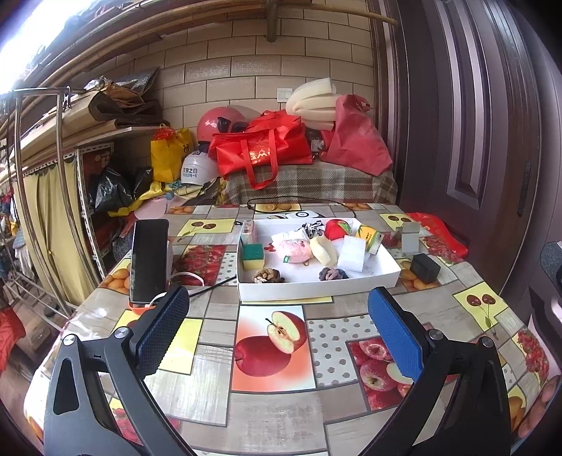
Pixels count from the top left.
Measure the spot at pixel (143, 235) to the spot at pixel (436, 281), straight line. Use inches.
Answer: ~23.6 in
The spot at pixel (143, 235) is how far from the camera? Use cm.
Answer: ~34.3 cm
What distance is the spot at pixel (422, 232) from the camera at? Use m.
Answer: ~0.553 m
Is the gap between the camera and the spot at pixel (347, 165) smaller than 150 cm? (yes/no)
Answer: yes
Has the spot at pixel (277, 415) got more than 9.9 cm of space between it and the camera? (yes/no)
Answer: yes
